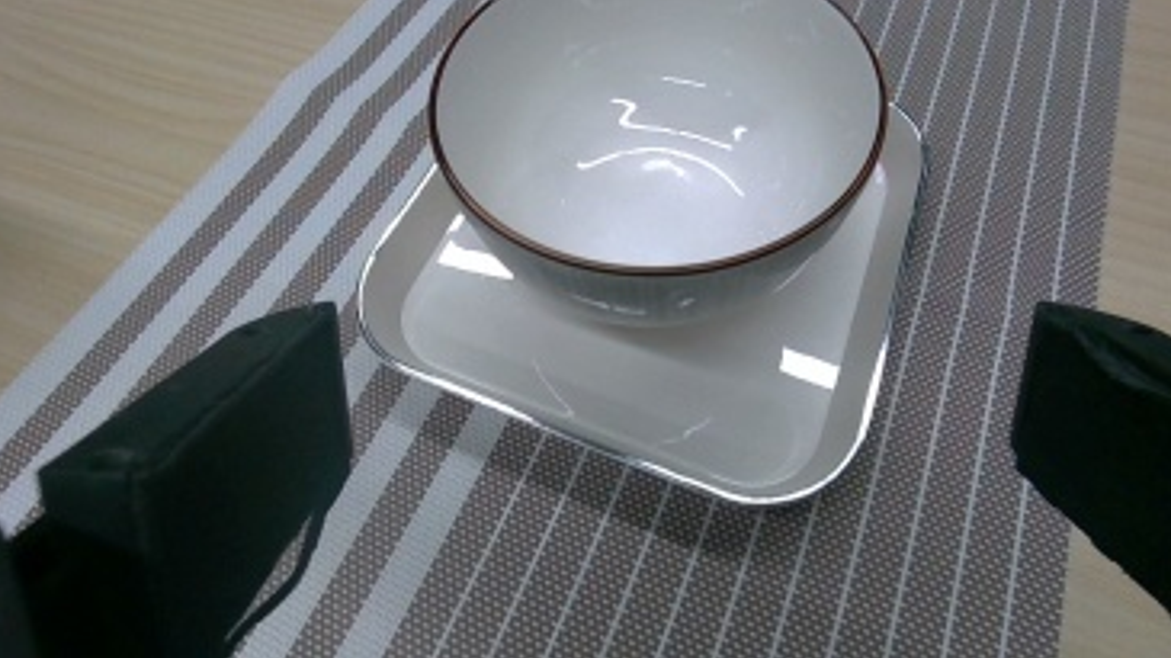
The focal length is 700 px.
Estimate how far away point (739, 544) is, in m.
0.18
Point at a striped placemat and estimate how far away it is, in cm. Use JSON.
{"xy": [511, 550], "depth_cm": 18.5}
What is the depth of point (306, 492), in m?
0.08
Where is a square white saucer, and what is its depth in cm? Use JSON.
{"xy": [726, 399], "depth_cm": 20.2}
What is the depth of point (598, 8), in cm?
20.7
